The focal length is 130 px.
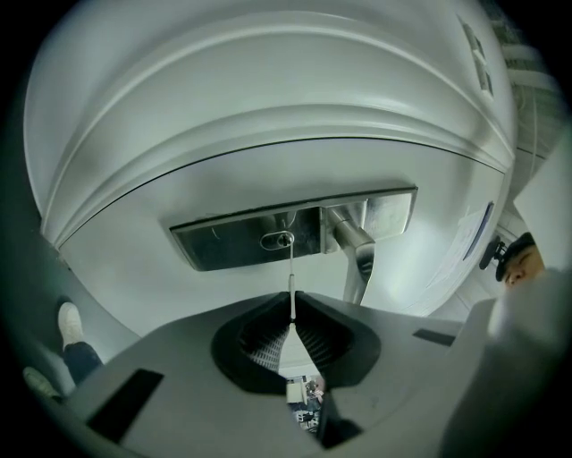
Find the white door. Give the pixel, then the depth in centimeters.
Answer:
(267, 117), 9.3 centimeters

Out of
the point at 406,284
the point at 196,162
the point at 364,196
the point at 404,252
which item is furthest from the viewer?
the point at 406,284

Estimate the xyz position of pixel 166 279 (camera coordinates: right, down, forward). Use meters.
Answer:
(-0.205, 0.088, 0.174)

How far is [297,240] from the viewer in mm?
150

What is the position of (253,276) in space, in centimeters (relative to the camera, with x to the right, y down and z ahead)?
(-5.1, 7.3, 18.9)

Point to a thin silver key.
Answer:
(290,277)

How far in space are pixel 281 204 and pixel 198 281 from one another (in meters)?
0.177

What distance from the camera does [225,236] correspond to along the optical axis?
5.38 inches

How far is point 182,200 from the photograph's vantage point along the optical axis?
4.81 inches

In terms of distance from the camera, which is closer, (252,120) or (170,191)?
(252,120)

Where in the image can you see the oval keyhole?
[279,239]

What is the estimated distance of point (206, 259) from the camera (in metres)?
0.148

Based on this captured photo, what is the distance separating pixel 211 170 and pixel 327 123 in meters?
0.116

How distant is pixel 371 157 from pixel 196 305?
36.1cm

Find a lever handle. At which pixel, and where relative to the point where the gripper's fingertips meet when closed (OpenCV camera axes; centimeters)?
[355,250], offset (4.8, -3.4, -0.5)

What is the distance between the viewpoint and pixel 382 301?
305mm

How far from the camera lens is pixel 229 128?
0.094 m

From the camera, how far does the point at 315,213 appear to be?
0.445 ft

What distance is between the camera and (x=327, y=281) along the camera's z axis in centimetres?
21.8

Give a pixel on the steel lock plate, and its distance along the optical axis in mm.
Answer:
(240,235), 138 mm

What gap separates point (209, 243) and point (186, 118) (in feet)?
0.412

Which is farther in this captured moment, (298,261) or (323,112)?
(298,261)
